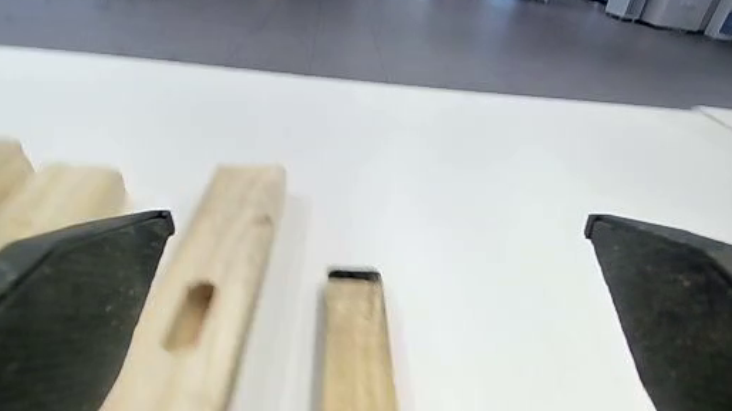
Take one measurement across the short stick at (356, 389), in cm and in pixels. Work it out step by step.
True size ≈ 2.9 cm
Endpoints: (311, 389), (394, 389)
Size in pixels = 394 − 311 = 83 px
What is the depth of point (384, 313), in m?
0.165
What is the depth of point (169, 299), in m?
0.148
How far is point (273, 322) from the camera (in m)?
0.167
